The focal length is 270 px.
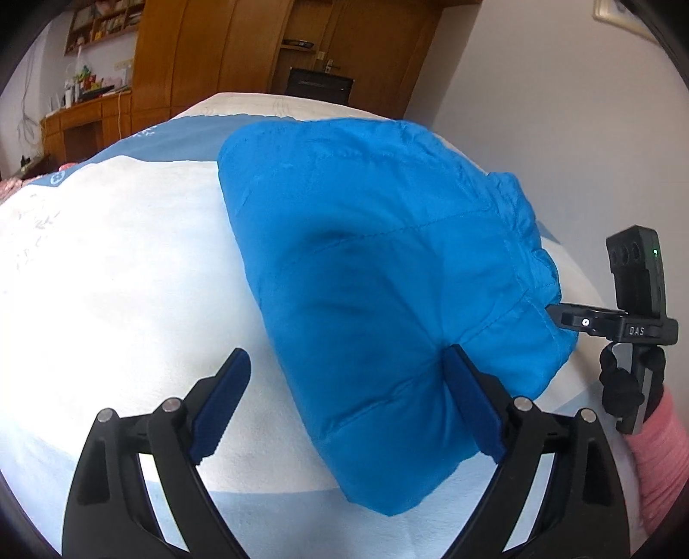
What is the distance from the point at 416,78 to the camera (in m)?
2.088

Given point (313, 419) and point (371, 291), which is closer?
point (313, 419)

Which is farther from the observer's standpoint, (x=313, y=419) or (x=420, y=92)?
(x=420, y=92)

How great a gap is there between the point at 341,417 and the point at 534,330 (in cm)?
10.8

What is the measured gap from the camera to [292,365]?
11.0cm

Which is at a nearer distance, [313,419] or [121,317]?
[313,419]

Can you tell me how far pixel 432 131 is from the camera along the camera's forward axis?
1900 millimetres

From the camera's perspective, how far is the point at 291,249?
0.138m

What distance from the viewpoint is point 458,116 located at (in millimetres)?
1564

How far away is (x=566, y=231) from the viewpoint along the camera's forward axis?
87.0cm

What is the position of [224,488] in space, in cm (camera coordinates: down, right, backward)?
(10.3, -6.0, -9.2)

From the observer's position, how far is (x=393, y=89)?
2180 millimetres

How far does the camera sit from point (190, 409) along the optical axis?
0.066m

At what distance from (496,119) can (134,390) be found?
1.883m

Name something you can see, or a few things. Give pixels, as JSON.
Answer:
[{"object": "bed", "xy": [108, 278]}, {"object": "pink sleeve", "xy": [662, 450]}]

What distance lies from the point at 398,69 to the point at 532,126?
1.744 meters

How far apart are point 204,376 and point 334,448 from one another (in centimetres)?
8.9

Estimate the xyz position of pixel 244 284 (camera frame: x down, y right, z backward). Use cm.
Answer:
(0.2, -7.3, -18.6)
